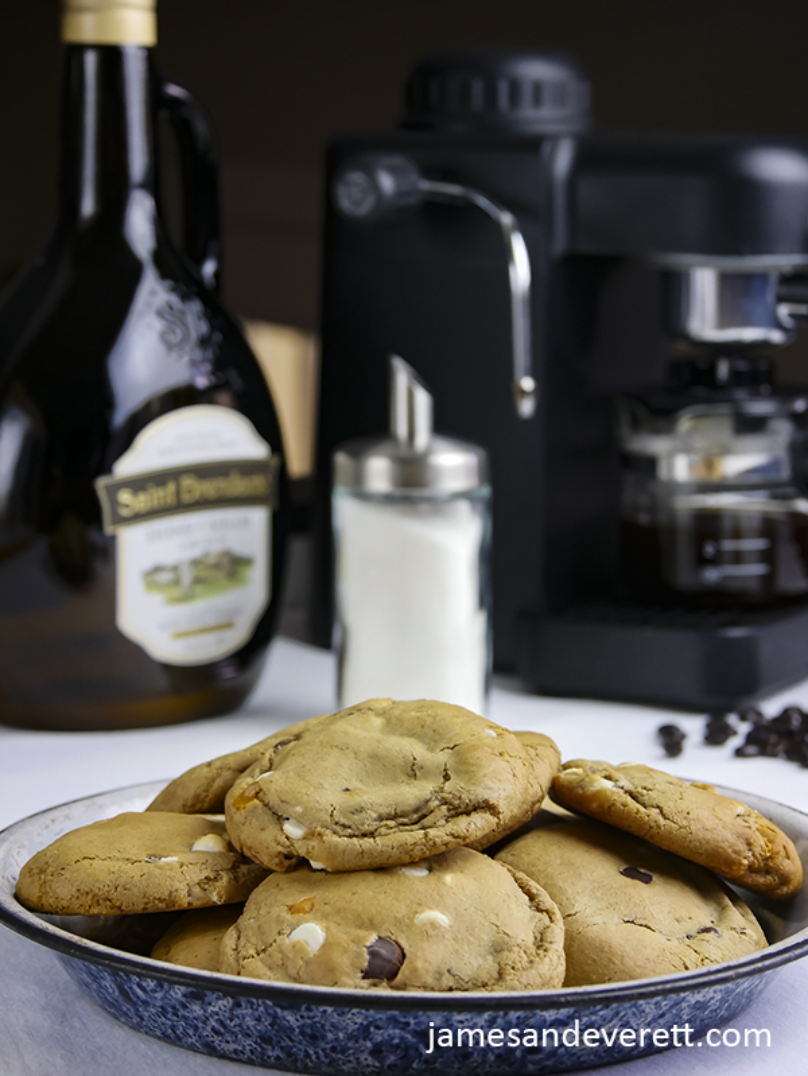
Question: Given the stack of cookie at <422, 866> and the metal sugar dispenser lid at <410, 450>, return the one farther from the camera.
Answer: I think the metal sugar dispenser lid.

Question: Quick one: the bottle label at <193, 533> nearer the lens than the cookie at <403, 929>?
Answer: nope

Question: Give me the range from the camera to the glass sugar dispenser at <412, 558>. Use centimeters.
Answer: The camera is 85.3 cm from the glass sugar dispenser at <412, 558>.

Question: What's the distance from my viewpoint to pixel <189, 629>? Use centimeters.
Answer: Roughly 87.8 cm from the viewpoint.

